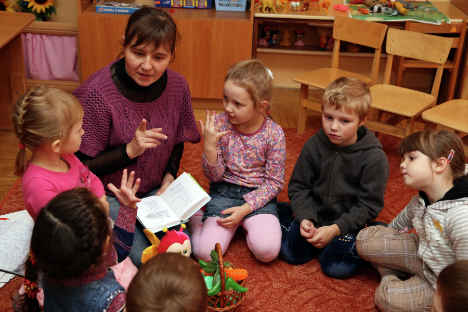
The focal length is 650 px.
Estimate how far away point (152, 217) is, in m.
2.270
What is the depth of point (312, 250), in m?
2.376
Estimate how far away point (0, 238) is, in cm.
227.6
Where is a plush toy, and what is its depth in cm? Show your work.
Position in the image: (167, 244)
Endpoints: (143, 250), (190, 239)
Span in pixels = √((190 − 143)² + (250 − 239)²) = 48 px
Physical span ≈ 16.3 cm
Depth = focal length × physical span ÷ span in pixels = 650 × 16.3 ÷ 48 = 220.7 cm
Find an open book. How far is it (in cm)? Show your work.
Position in the image: (172, 204)
Endpoints: (140, 222), (202, 188)
Span in pixels = √((202 − 140)² + (222 − 188)²) = 71 px
Physical span ≈ 24.8 cm
Depth = focal length × physical span ÷ span in pixels = 650 × 24.8 ÷ 71 = 227.0 cm
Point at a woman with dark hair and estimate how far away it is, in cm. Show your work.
Position in the image: (137, 114)
Endpoints: (133, 261), (150, 8)
Span in pixels = √((150 − 133)² + (261 − 8)²) = 254 px
Physical span ≈ 87.8 cm
Depth = focal length × physical span ÷ span in pixels = 650 × 87.8 ÷ 254 = 224.7 cm
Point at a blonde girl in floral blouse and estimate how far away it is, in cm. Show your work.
Position in the image: (242, 167)
Endpoints: (224, 251), (249, 60)
Span in pixels = √((249 − 224)² + (251 − 60)²) = 193 px
Physical span ≈ 70.8 cm
Depth = focal length × physical span ÷ span in pixels = 650 × 70.8 ÷ 193 = 238.4 cm
